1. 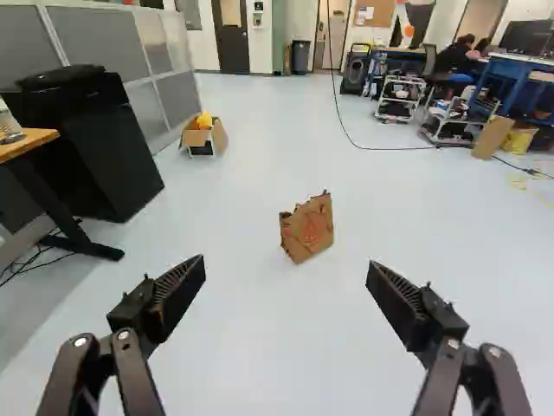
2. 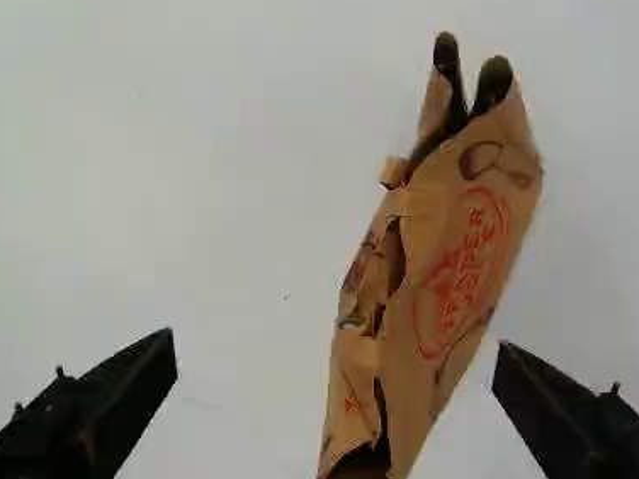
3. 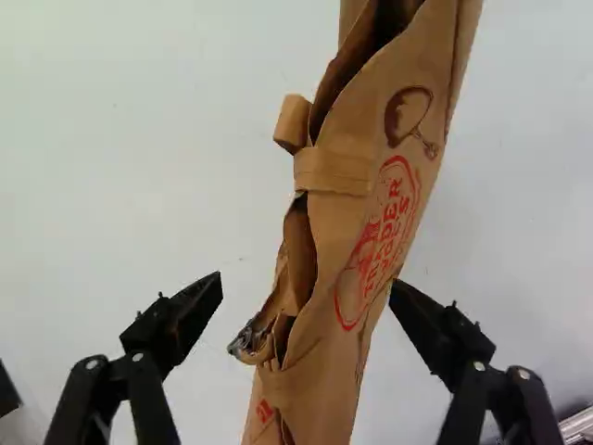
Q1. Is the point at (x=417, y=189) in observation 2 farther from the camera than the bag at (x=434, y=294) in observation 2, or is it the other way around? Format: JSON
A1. {"estimate": "bag at (x=434, y=294) in observation 2"}

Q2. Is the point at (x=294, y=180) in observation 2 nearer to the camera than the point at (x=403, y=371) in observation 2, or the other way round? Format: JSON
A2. {"estimate": "point at (x=403, y=371) in observation 2"}

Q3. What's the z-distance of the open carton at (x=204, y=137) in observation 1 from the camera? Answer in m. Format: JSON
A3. {"estimate_m": 1.90}

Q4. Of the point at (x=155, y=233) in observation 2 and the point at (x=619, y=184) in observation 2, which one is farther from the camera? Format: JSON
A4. {"estimate": "point at (x=155, y=233) in observation 2"}

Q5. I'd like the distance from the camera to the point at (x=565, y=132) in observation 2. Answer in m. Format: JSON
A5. {"estimate_m": 0.53}

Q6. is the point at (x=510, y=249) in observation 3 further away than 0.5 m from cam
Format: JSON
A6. {"estimate": false}

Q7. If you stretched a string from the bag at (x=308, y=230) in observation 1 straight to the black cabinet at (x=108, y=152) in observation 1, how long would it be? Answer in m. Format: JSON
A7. {"estimate_m": 1.22}

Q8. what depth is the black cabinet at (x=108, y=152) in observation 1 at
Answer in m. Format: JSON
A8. {"estimate_m": 1.18}

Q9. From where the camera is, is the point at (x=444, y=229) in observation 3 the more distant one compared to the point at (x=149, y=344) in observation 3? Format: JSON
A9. {"estimate": true}

